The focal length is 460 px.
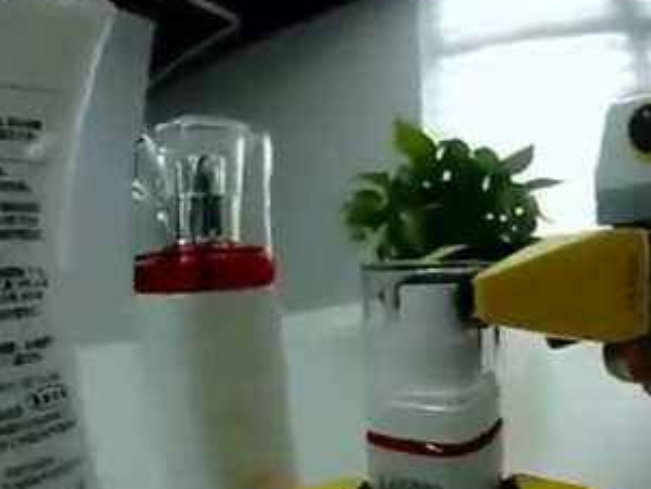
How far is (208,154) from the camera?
5.19 inches

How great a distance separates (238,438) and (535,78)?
239.5cm

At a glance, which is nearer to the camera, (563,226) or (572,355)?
(572,355)

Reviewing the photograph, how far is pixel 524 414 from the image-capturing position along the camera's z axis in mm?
315

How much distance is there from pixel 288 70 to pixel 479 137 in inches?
55.46

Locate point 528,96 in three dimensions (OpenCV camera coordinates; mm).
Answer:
(996, -773, 2080)

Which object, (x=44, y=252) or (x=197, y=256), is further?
(x=197, y=256)

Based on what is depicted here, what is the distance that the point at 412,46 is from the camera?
2.416 m

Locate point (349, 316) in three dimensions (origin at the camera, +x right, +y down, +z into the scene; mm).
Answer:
(56, 175, 1103)

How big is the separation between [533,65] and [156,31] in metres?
2.584

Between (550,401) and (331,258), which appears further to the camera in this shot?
(331,258)

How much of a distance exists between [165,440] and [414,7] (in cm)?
277.5

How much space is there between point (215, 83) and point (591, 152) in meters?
2.725

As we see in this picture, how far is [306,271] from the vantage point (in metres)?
2.727

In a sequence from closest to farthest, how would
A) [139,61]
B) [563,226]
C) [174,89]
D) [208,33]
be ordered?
[563,226], [139,61], [208,33], [174,89]

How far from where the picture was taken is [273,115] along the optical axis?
2971 millimetres

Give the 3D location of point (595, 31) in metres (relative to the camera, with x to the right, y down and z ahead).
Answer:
(1.304, -1.131, 1.861)

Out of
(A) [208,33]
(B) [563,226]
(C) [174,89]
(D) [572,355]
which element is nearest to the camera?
(D) [572,355]

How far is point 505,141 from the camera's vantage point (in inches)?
84.64

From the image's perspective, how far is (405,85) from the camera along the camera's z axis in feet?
7.947

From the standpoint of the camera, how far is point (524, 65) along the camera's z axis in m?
2.092

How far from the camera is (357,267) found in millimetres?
2522

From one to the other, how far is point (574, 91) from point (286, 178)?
5.731 feet
